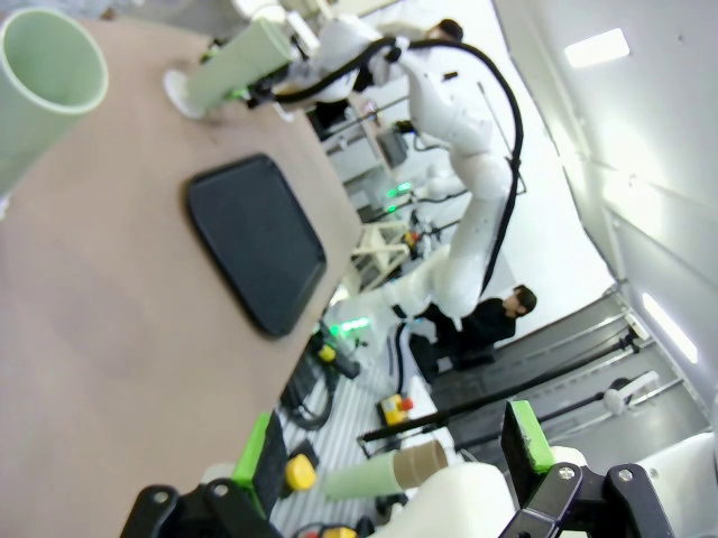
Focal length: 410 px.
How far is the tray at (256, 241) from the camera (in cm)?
66.4
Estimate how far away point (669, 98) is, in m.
1.804
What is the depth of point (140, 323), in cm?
36.2
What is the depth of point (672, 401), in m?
2.559
